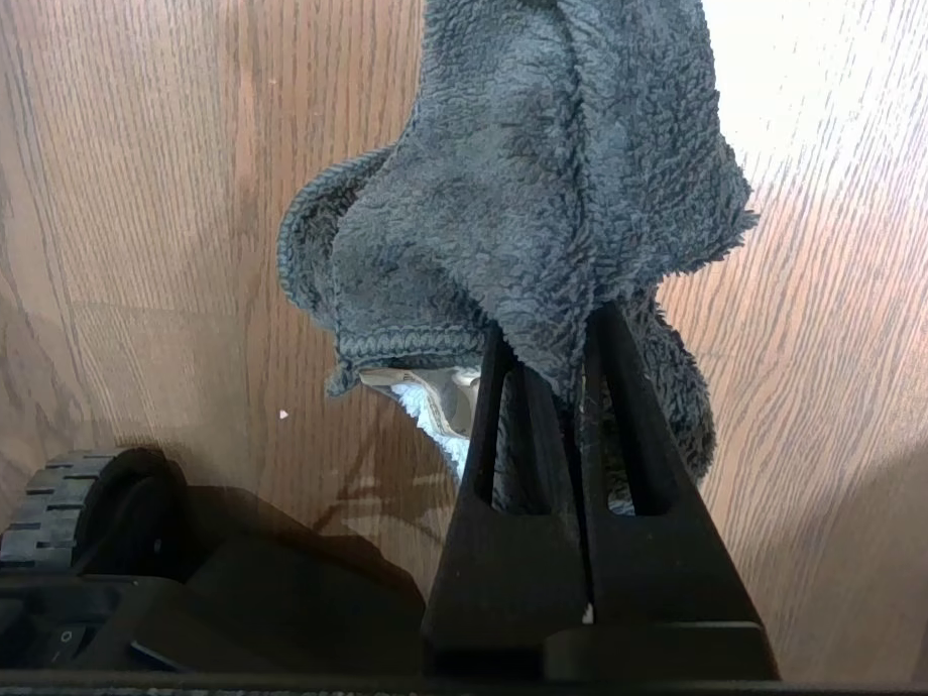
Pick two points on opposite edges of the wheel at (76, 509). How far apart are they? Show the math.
True span ~ 6.6 cm
Opposite edges: (40, 471), (103, 537)
Span in pixels = sqrt((103 - 40)**2 + (537 - 471)**2) = 91 px
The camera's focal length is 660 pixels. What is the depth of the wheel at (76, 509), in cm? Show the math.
Distance = focal length * true span / span in pixels = 660 * 6.6 / 91 = 47.9 cm
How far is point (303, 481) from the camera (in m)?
0.549
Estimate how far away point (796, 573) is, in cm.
56.3
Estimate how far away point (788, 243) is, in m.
0.443
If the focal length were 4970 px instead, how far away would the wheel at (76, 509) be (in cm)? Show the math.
Distance = focal length * true span / span in pixels = 4970 * 6.6 / 91 = 360.5 cm
